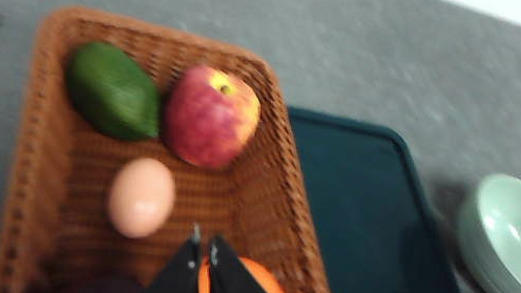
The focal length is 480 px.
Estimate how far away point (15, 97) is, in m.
0.372
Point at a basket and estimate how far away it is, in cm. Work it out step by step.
Position in the image: (59, 242)
Edges: (6, 198), (301, 175)
Span in the image = sqrt((301 - 6)^2 + (198 - 175)^2) = 296 px
Actual span ≈ 20.3 cm
Distance = focal length * actual span / span in the image = 480 * 20.3 / 296 = 32.9 cm
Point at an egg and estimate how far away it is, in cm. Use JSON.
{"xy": [140, 203], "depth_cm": 30.5}
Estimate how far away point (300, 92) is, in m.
0.517
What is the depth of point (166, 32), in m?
0.390
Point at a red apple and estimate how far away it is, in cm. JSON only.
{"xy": [212, 108], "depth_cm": 33.8}
